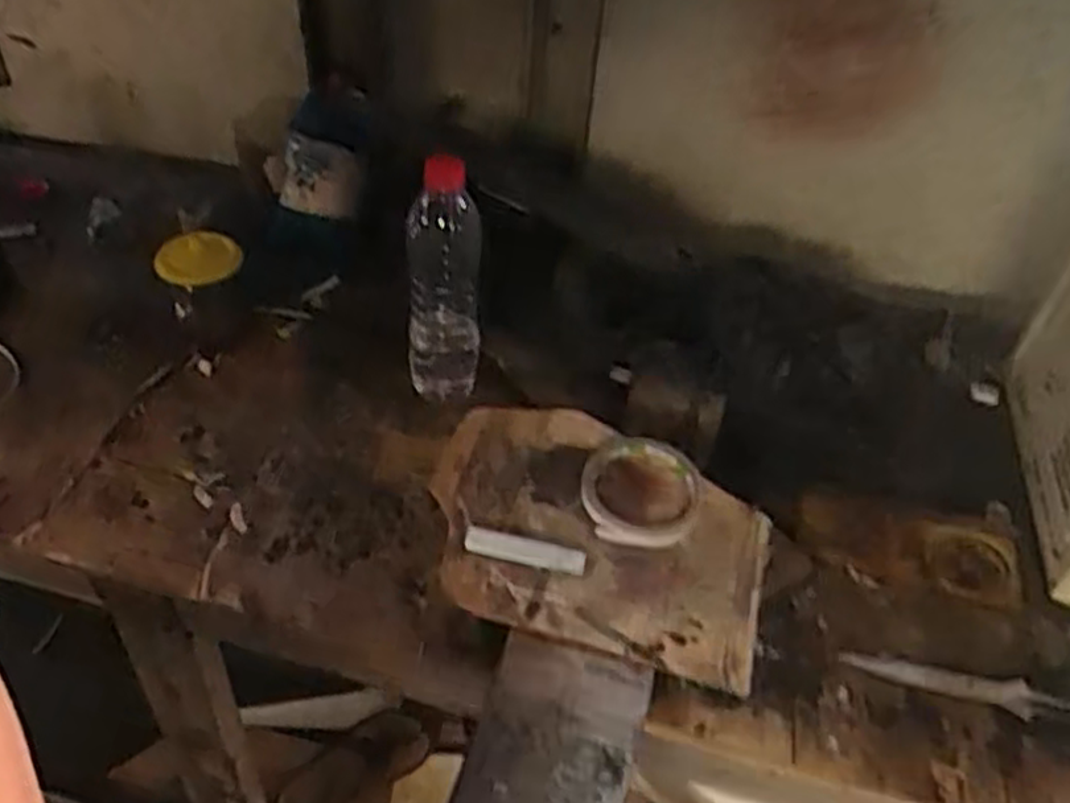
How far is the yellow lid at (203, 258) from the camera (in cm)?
80.0
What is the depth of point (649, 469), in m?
0.653
